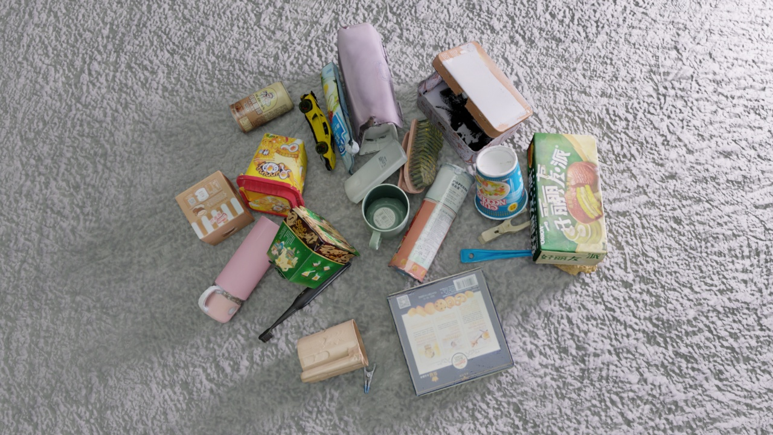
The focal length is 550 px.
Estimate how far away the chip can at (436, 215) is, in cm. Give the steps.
Edges: (462, 167), (406, 274)
Real size across the line of sight ~ 21.8 cm
Size in the image = sqrt((462 - 406)**2 + (274 - 167)**2) = 121 px
Distance from the camera = focal length * real size / size in the image = 550 * 21.8 / 121 = 99.1 cm
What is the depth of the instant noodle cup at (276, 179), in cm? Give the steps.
Edges: (270, 133), (270, 214)
Real size across the line of sight ~ 14.8 cm
Size in the image = 214 - 133 = 81 px
Distance from the camera = focal length * real size / size in the image = 550 * 14.8 / 81 = 100.5 cm
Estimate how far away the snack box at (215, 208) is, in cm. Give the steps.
Edges: (198, 182), (231, 236)
Real size across the line of sight ~ 11.5 cm
Size in the image = sqrt((231 - 198)**2 + (236 - 182)**2) = 63 px
Distance from the camera = focal length * real size / size in the image = 550 * 11.5 / 63 = 100.4 cm
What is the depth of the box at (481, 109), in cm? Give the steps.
Edges: (434, 57), (504, 140)
Real size across the line of sight ~ 19.7 cm
Size in the image = sqrt((504 - 434)**2 + (140 - 57)**2) = 109 px
Distance from the camera = focal length * real size / size in the image = 550 * 19.7 / 109 = 99.4 cm
